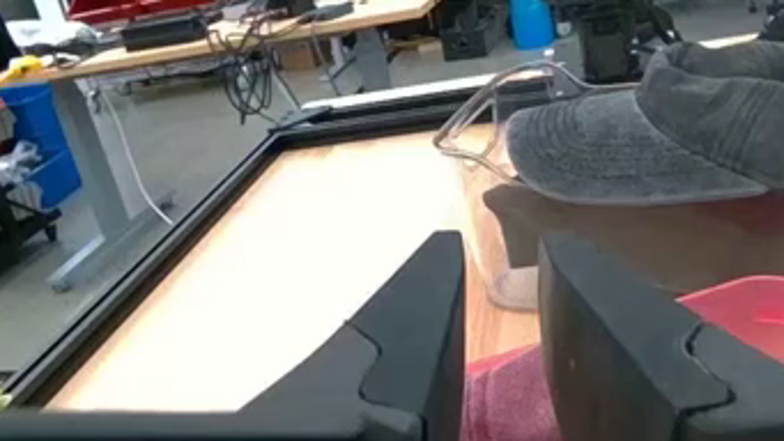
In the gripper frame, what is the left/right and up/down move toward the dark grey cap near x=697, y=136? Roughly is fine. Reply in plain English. Aligning the claw with the dark grey cap near x=697, y=136 in the gripper frame takes 118 mm right and 68 mm down.
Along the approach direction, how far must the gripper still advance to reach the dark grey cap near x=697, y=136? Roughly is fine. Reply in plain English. Measured along the approach axis, the fingertips are short of the dark grey cap near x=697, y=136 by 251 mm.
